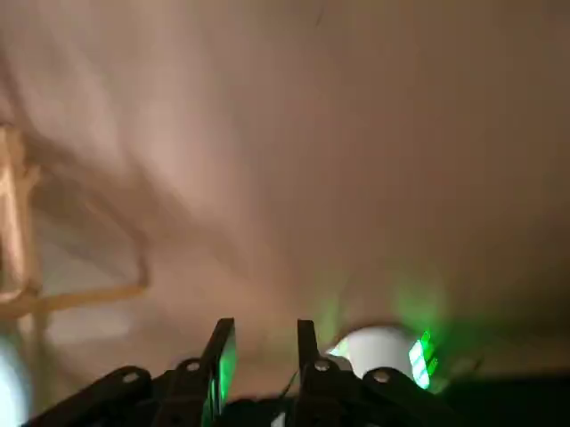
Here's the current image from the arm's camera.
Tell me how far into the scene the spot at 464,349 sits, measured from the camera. Somewhere near 653 mm.
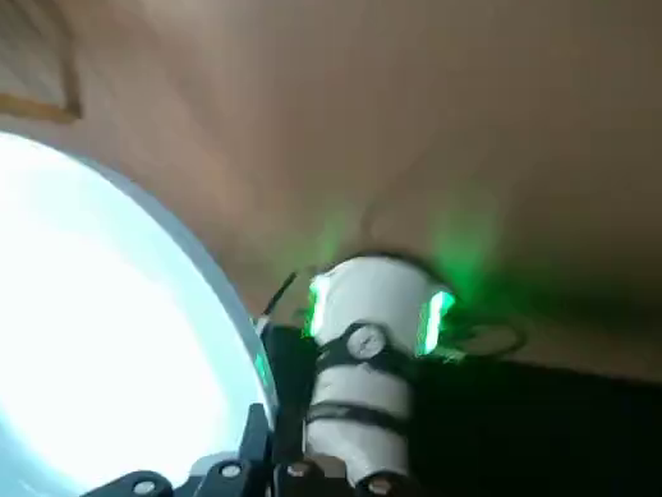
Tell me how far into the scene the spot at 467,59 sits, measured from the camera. Somewhere near 390 mm.
